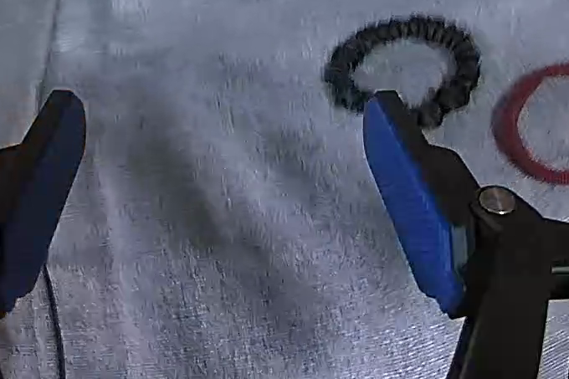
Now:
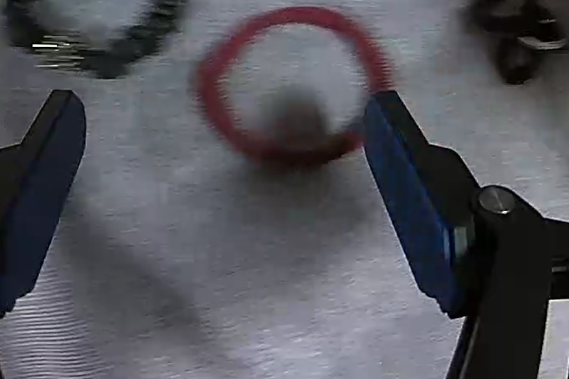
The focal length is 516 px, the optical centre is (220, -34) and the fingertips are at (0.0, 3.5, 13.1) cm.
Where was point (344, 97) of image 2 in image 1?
out of view
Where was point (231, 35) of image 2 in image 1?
[516, 90]
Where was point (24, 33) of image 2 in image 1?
[353, 98]
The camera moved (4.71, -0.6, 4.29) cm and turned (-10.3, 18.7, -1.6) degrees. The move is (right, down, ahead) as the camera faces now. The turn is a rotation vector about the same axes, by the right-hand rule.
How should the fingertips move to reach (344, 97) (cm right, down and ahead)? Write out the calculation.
In image 1: out of view, so can't triangulate
Estimated depth ≈ 14.6 cm
Right of the camera ≈ 3.7 cm
Down from the camera ≈ 3.9 cm
From the fingertips = (right, down, depth) - fingertips = (3.7, 3.9, 14.6) - (0.0, 3.5, 13.1) = (3.7, 0.4, 1.5) cm
If I closed now, would that point be between the fingertips? maybe
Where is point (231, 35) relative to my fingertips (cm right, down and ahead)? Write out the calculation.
In image 1: (516, 90)
Lens distortion: too large to triangulate
Estimated depth ≈ 15.7 cm
Right of the camera = (x - centre x) · depth / focal length = (231 - 220) · 15.7 / 516 = 0.3 cm
Down from the camera = (y - centre y) · depth / focal length = (35 - (-34)) · 15.7 / 516 = 2.1 cm
From the fingertips = (right, down, depth) - fingertips = (0.3, 2.1, 15.7) - (0.0, 3.5, 13.1) = (0.3, -1.4, 2.6) cm
If I closed now, would that point be between the fingertips? no
